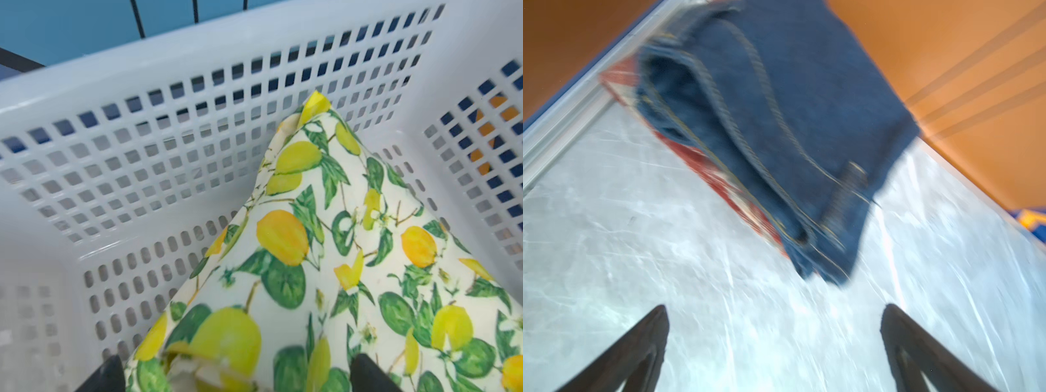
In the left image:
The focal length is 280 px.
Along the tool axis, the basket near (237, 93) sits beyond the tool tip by 10.2cm.
